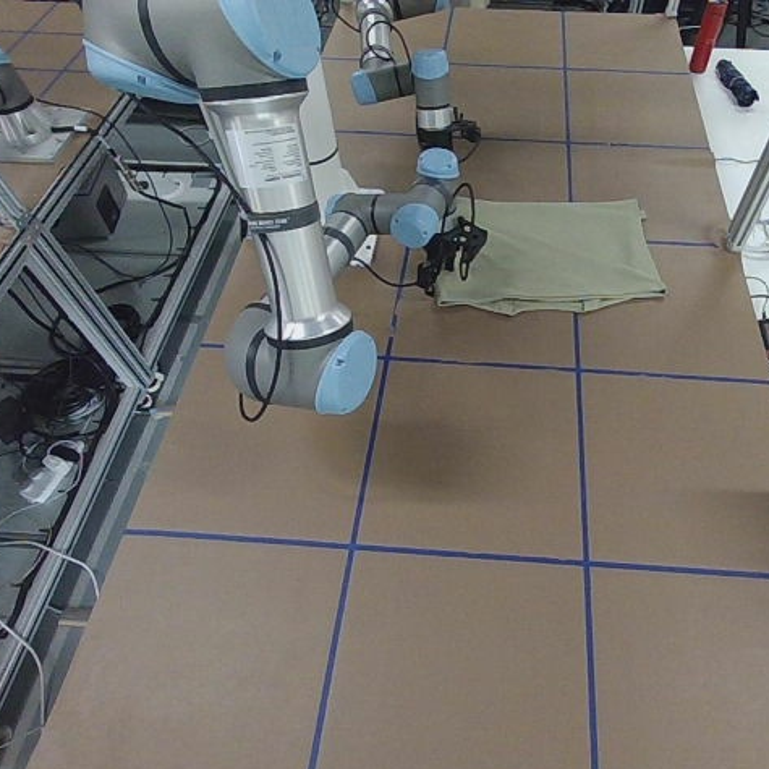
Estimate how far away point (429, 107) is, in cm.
128.8
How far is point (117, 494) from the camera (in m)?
2.016
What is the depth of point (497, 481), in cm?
109.0
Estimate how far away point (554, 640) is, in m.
0.937
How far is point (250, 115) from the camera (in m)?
0.641
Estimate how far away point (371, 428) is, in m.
1.156
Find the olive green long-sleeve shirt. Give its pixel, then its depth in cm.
(536, 254), 142.5 cm
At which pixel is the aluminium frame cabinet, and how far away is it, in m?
(80, 319), 1.800 m
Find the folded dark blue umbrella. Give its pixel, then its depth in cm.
(729, 75), 203.6 cm
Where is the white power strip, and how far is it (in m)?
(52, 473), 1.861 m
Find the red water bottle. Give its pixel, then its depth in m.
(713, 23), 1.991 m
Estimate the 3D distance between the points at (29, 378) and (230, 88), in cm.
193.5
